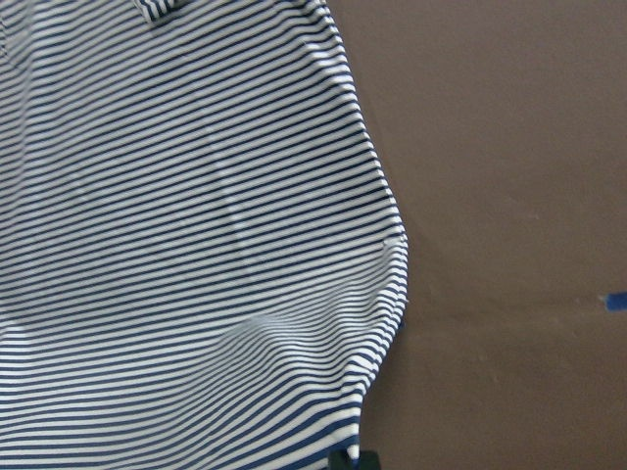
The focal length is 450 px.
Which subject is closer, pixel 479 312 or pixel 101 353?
pixel 479 312

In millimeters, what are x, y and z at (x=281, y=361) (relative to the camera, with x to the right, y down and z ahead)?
(-17, 67, 235)

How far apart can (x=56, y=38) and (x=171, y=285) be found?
227 millimetres

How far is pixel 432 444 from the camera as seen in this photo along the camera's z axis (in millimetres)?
293

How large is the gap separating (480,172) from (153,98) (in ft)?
0.809

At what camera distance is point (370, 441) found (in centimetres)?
30.3

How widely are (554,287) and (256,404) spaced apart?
0.608ft

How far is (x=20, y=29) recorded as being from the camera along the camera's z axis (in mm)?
380

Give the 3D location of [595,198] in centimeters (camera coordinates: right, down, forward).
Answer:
(16.2, -2.0, 26.1)

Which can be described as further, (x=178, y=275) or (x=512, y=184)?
(x=178, y=275)

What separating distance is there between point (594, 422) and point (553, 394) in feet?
0.090

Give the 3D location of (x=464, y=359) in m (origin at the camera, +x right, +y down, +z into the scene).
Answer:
(0.094, 0.079, 0.285)

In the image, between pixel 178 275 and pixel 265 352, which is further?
pixel 178 275

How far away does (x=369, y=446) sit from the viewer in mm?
303

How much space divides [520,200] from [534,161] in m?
0.024

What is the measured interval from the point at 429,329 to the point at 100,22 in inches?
13.54

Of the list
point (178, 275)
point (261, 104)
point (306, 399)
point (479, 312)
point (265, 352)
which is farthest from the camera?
point (178, 275)

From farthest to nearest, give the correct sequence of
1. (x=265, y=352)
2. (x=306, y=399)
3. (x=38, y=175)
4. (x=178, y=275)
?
1. (x=38, y=175)
2. (x=178, y=275)
3. (x=265, y=352)
4. (x=306, y=399)

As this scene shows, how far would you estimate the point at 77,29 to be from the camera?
368mm

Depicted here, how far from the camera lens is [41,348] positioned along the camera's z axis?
387 mm

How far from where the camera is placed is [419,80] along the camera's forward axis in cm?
28.2

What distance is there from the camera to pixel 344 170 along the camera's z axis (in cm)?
30.2

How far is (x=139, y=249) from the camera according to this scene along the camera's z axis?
1.177ft
